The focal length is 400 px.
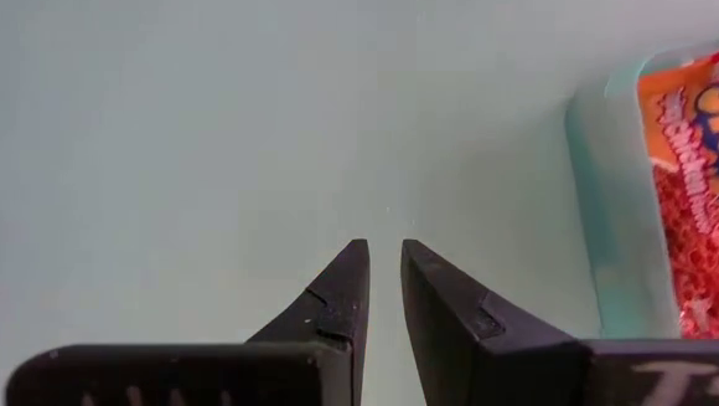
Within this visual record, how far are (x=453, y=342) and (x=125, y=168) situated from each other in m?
0.22

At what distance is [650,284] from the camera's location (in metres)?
0.19

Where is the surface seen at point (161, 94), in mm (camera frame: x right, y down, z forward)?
(-112, -61, 225)

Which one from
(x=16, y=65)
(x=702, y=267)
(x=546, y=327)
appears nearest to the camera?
(x=546, y=327)

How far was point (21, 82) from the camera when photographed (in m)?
0.22

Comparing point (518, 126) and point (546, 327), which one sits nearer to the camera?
point (546, 327)

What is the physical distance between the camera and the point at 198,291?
0.764 feet

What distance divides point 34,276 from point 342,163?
18.7 cm

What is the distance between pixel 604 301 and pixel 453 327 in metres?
0.22

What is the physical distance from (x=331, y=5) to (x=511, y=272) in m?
0.19

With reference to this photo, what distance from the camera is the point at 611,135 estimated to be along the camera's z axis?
0.20m

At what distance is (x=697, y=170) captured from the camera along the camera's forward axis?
7.18 inches

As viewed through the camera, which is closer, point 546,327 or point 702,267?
point 546,327

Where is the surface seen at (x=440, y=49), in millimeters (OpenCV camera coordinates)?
(47, -90, 235)

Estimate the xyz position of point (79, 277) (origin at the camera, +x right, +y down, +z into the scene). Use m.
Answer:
(-0.160, 0.043, 0.228)

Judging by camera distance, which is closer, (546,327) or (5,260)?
(546,327)

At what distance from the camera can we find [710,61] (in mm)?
183

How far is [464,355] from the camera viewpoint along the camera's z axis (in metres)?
0.06

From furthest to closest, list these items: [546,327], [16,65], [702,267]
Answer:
[16,65], [702,267], [546,327]

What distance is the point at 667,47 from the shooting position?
0.24m

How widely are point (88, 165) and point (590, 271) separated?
30.2 cm

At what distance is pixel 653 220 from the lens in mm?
181

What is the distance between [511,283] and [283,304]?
0.449 ft
